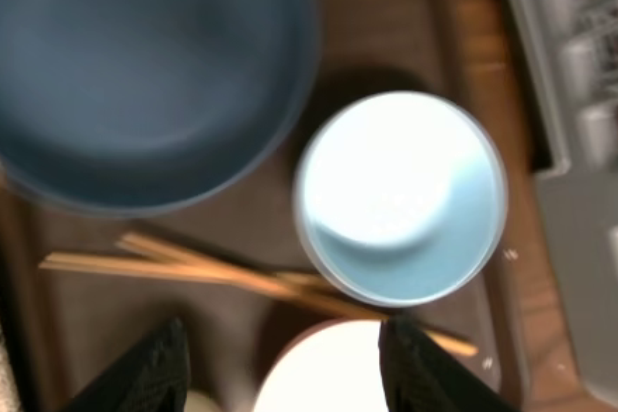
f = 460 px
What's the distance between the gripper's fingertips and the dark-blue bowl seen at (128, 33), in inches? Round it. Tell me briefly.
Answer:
The distance from the fingertips to the dark-blue bowl seen at (128, 33) is 10 inches.
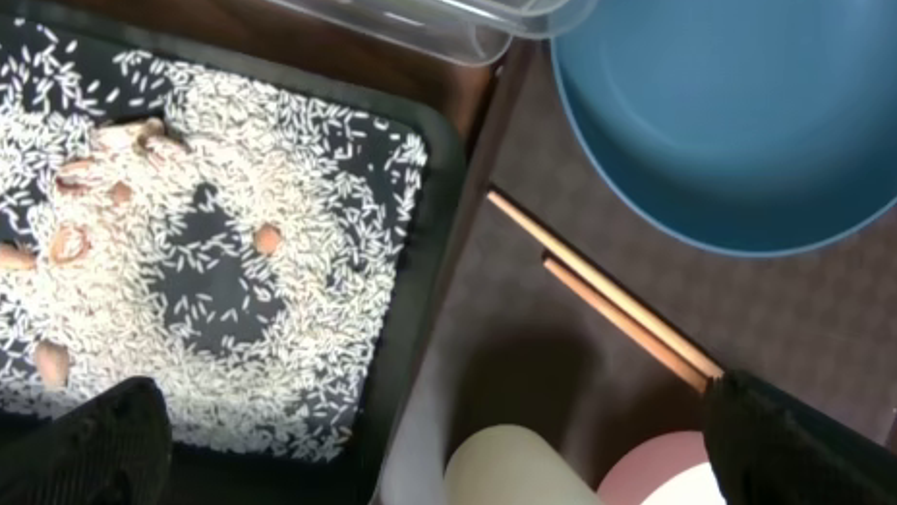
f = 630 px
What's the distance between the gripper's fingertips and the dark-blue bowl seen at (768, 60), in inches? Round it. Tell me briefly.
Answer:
The distance from the fingertips to the dark-blue bowl seen at (768, 60) is 11 inches.
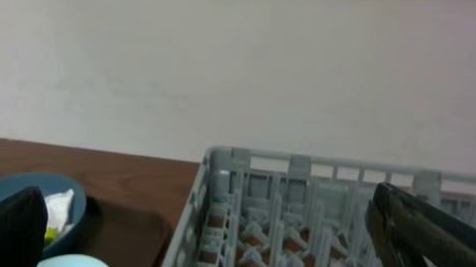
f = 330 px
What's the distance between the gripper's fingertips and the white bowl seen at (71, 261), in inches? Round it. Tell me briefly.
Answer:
The distance from the fingertips to the white bowl seen at (71, 261) is 14 inches.
